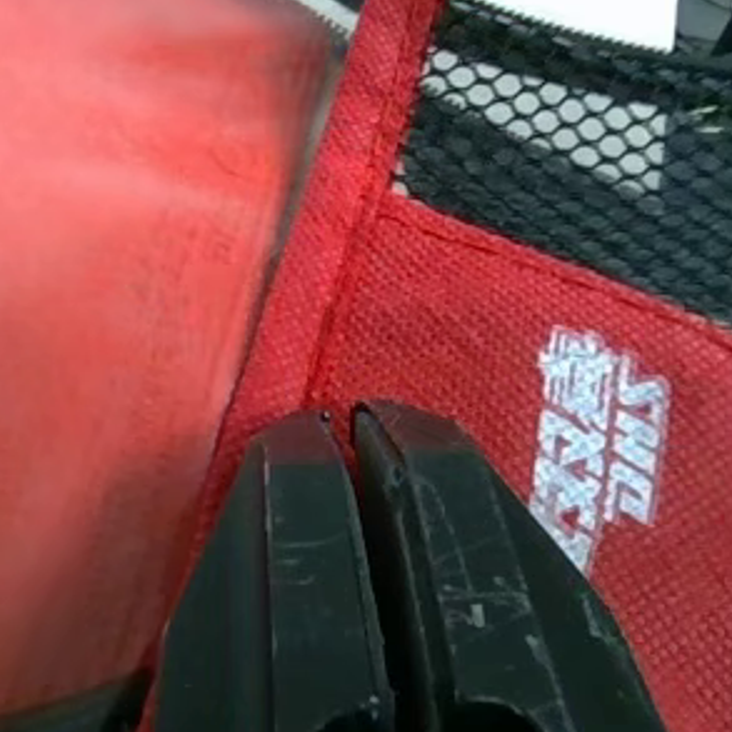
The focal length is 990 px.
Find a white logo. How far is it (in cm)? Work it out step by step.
Pixel: (603, 448)
Opposite edges: (535, 445), (660, 451)
Size in pixels = √((660 − 535)² + (451 − 445)²) = 125 px
Physical size ≈ 1.5 cm
Depth = focal length × physical size / size in pixels = 990 × 1.5 / 125 = 11.9 cm
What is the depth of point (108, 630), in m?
0.10
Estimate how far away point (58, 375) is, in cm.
11.0
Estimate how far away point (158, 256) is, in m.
0.12
